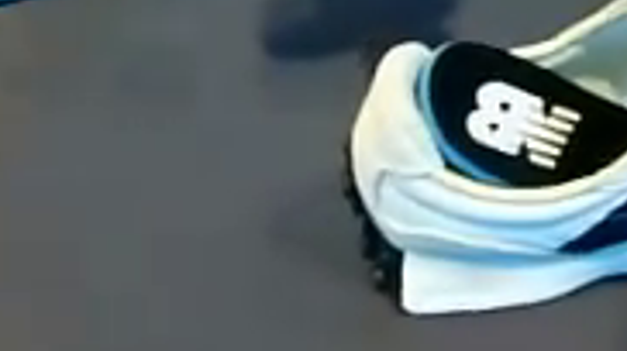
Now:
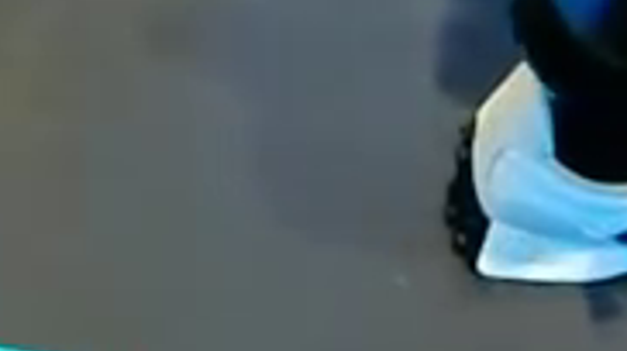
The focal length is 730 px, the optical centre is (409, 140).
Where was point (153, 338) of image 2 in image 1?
out of view
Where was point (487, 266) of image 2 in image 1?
[413, 302]
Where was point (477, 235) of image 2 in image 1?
[393, 270]
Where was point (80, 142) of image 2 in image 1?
out of view
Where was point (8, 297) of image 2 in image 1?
out of view
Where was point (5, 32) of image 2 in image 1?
out of view
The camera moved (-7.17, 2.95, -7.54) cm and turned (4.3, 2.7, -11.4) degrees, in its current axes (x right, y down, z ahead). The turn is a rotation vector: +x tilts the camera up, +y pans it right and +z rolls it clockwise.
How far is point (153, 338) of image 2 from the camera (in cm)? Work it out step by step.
In image 1: out of view, so can't triangulate
Depth ≈ 36.0 cm
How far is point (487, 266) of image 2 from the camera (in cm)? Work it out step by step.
In image 1: (413, 302)
Lens distortion: small
Corrected for the turn = (413, 302) rotated by (-4.3, -2.7, 11.4) degrees = (340, 355)
Disparity in x = 340 − 487 = -147 px
Pixels from centre = 340 − 409 = -69 px
Depth = (focal length × move right − pixels from centre × move ahead) ÷ disparity = (730 × (-7.17) − (-69) × (-7.54)) ÷ (-147) = (-5234.1 − 520.26) ÷ (-147) = -5754.36 ÷ (-147) = 39.1 cm
